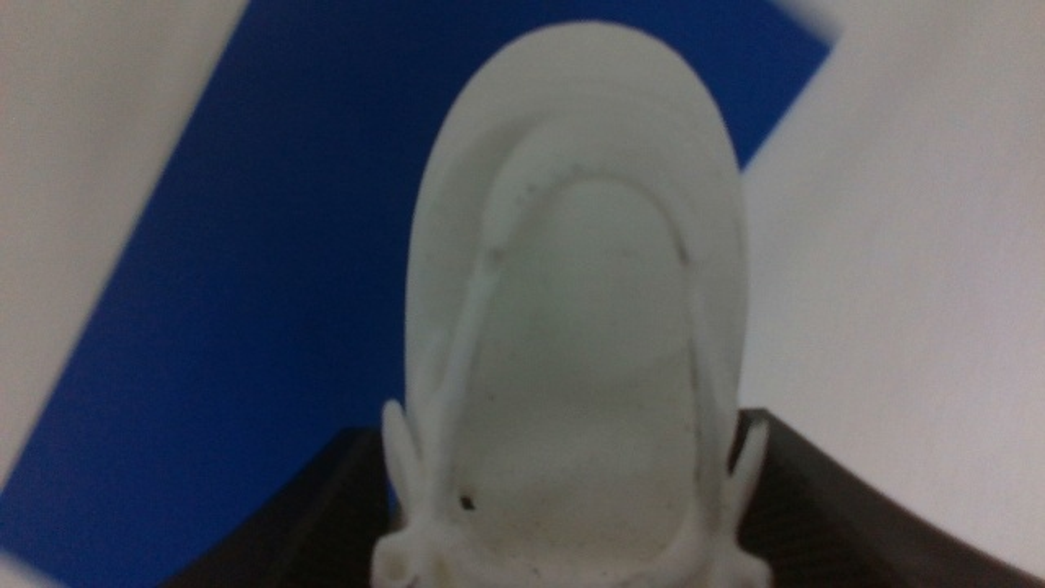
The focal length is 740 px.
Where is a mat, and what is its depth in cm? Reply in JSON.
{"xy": [280, 280], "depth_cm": 16.7}
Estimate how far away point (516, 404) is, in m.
0.130
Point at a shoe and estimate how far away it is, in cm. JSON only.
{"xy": [582, 311], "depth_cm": 13.2}
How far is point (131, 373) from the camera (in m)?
0.176
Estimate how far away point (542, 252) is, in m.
0.135
